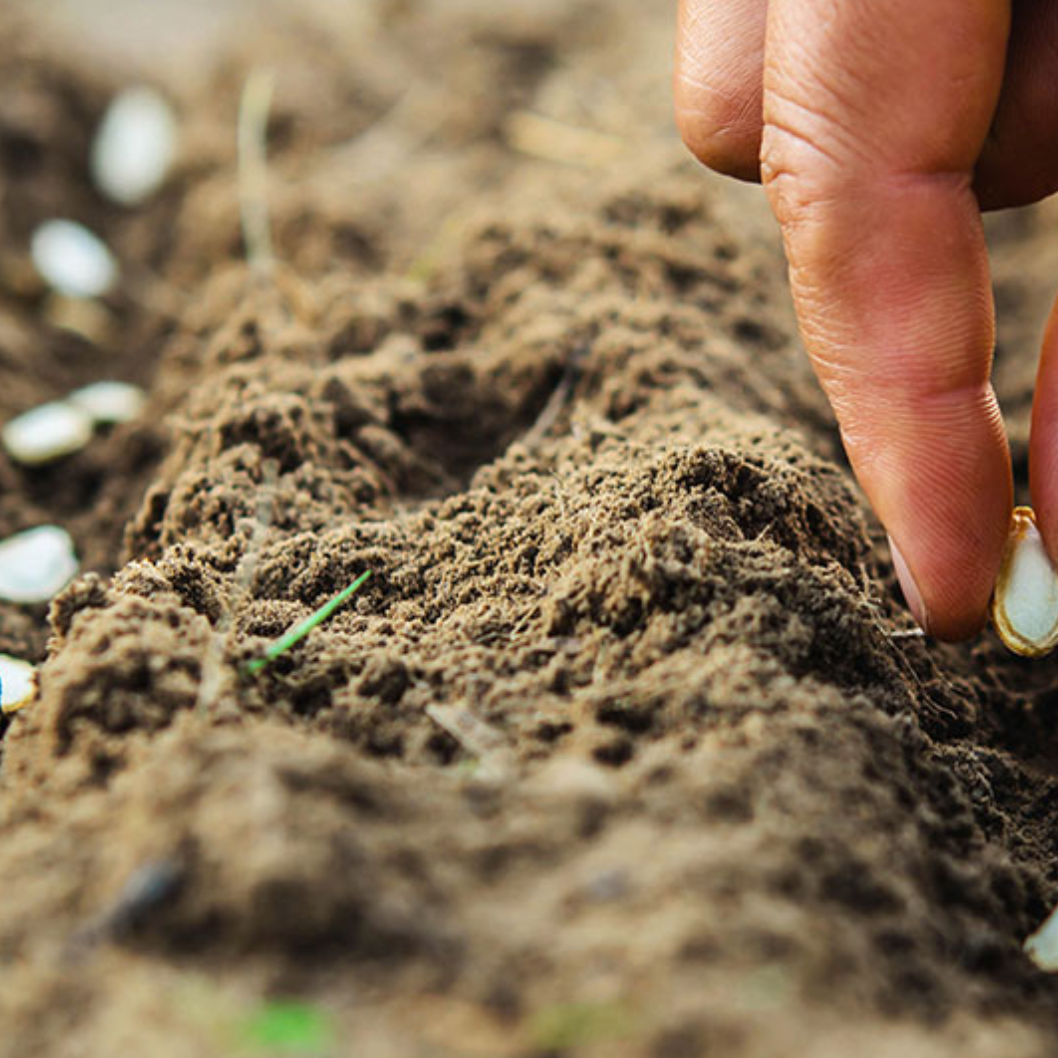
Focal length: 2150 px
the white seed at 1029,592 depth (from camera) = 216 millimeters
